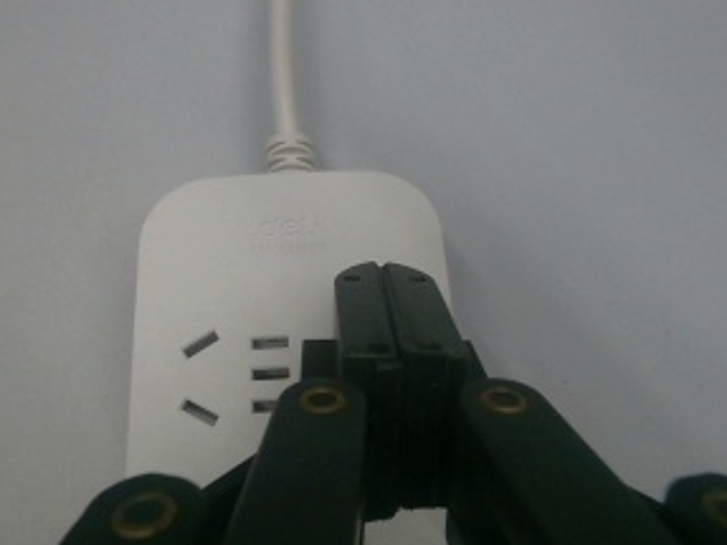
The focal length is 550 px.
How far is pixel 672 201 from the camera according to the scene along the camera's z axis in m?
0.168

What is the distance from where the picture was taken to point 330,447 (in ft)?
0.205

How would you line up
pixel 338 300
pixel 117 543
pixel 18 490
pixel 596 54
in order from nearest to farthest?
1. pixel 117 543
2. pixel 338 300
3. pixel 18 490
4. pixel 596 54

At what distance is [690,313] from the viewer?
157 millimetres

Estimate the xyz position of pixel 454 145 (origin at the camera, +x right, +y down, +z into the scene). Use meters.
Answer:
(0.027, -0.038, 0.168)

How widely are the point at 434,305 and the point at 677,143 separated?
0.130 metres

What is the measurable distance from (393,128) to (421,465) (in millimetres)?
116

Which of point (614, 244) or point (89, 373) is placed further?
point (614, 244)

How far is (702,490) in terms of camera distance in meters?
0.060

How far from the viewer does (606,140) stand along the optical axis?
0.173 meters

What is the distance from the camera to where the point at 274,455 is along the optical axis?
0.061 m

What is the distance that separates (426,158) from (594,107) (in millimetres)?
57

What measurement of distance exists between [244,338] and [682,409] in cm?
11.5

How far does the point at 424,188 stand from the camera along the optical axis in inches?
6.41

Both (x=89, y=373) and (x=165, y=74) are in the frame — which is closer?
(x=89, y=373)

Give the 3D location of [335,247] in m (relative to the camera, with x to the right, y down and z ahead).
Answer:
(-0.006, -0.005, 0.119)

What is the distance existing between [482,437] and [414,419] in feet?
0.041

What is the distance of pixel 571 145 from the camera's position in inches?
6.76

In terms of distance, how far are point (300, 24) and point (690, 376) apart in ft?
0.507

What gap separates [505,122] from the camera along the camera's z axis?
0.566 ft

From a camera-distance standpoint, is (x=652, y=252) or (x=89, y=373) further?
(x=652, y=252)

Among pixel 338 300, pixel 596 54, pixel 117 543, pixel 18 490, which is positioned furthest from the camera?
pixel 596 54

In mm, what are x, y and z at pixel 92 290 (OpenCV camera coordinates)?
(-73, 5, 143)
